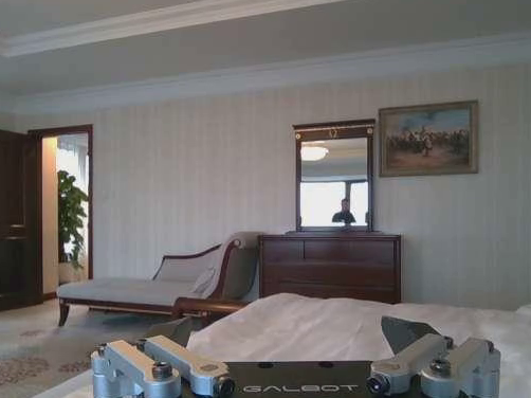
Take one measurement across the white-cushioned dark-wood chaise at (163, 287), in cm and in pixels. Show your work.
True size ≈ 189.0 cm
Opposite edges: (60, 319), (256, 260)
Size in pixels = √((256 − 60)² + (319 − 260)²) = 205 px
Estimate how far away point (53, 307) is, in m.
4.489
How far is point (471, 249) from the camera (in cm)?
341.4
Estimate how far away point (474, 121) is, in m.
3.393
